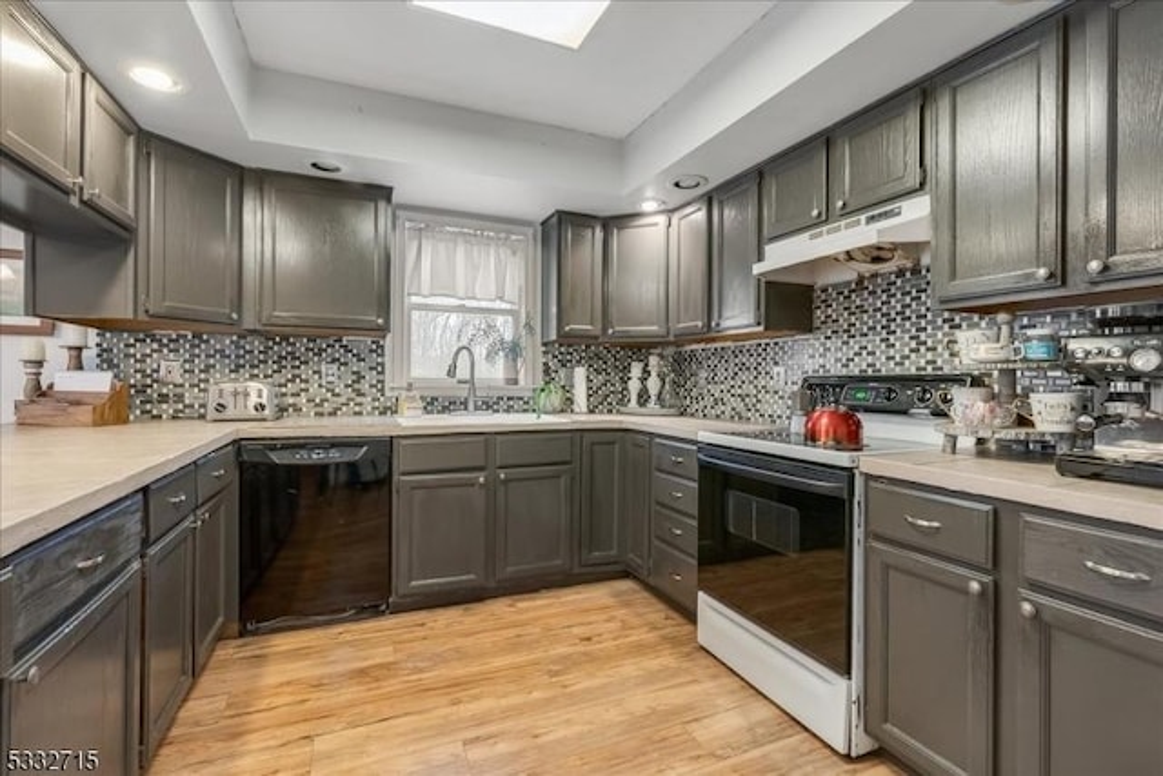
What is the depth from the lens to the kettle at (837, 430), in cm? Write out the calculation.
Opposite edges: (804, 427), (862, 427)
True span across the view ≈ 19.9 cm
Span in pixels = 862 - 804 = 58 px
Focal length ≈ 550 px
Distance = focal length · true span / span in pixels = 550 · 19.9 / 58 = 188.7 cm
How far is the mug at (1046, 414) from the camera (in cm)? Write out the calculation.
Opposite edges: (1017, 410), (1083, 410)
True span across the view ≈ 18.7 cm
Span in pixels = 1083 - 1017 = 66 px
Distance = focal length · true span / span in pixels = 550 · 18.7 / 66 = 155.8 cm
